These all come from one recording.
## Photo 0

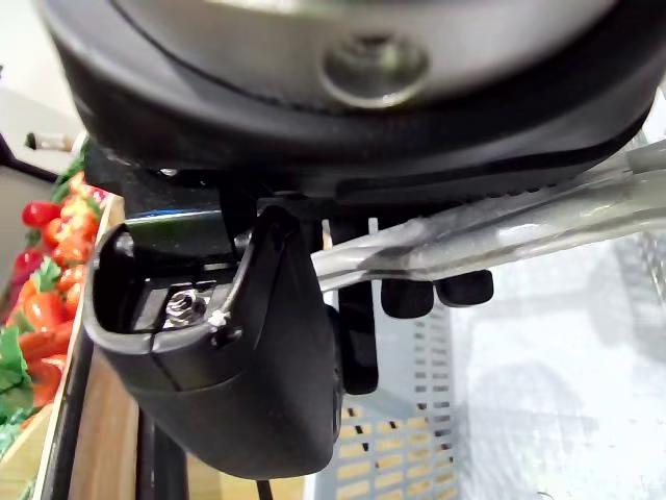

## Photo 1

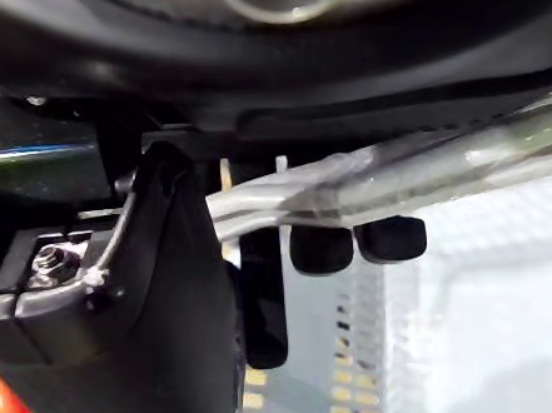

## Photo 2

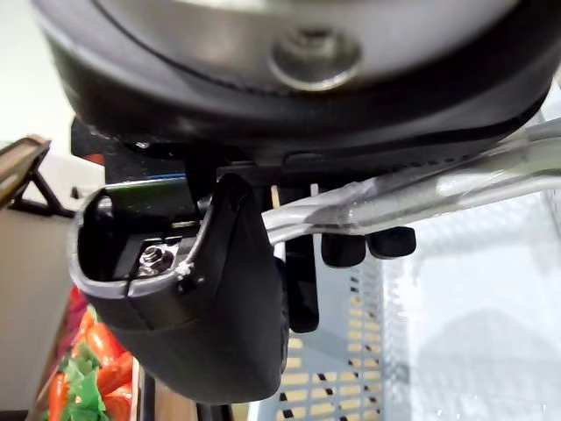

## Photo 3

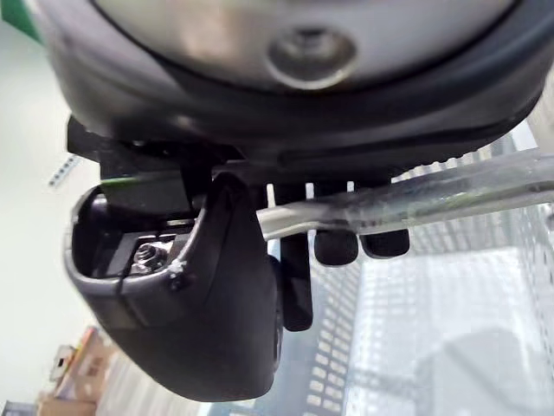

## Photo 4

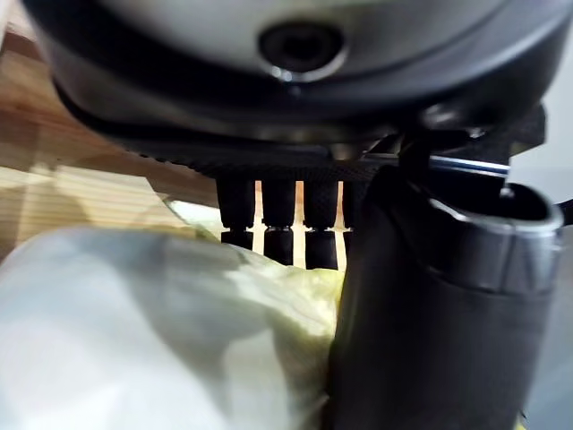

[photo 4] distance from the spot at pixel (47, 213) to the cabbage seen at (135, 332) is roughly 14.1 cm
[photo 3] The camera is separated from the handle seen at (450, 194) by 8.3 cm.
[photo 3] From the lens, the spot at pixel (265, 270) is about 7.5 cm away.
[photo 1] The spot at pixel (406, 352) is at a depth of 31.6 cm.
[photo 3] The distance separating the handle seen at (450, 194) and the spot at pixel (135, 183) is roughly 8.9 cm.
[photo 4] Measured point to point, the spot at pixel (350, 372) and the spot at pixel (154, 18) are 6.9 cm apart.
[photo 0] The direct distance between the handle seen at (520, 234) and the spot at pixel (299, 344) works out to 5.9 cm.
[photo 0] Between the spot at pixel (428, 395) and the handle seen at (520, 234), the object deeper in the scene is the spot at pixel (428, 395).
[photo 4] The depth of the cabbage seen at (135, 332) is 6.4 cm.
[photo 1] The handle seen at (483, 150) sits 7.9 cm from the camera.
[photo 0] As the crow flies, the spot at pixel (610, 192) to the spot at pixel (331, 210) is 6.4 cm.
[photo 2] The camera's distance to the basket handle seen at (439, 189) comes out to 8.3 cm.
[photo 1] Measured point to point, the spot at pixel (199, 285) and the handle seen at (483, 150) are 6.1 cm apart.
